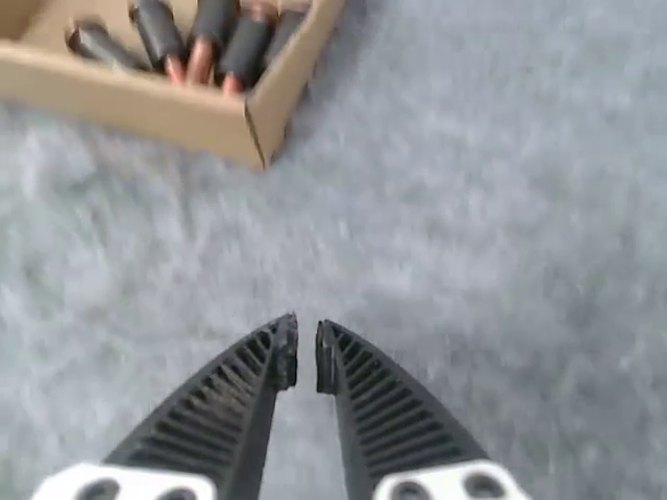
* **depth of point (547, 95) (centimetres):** 21.6
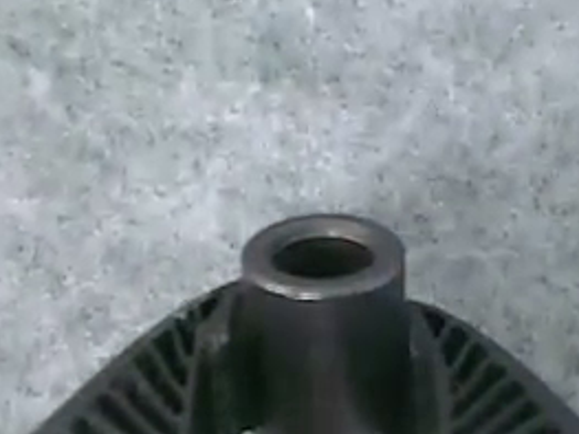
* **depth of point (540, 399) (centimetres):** 10.5
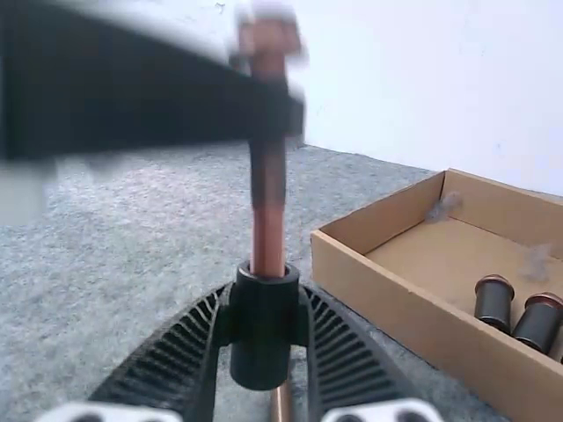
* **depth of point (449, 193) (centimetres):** 32.5
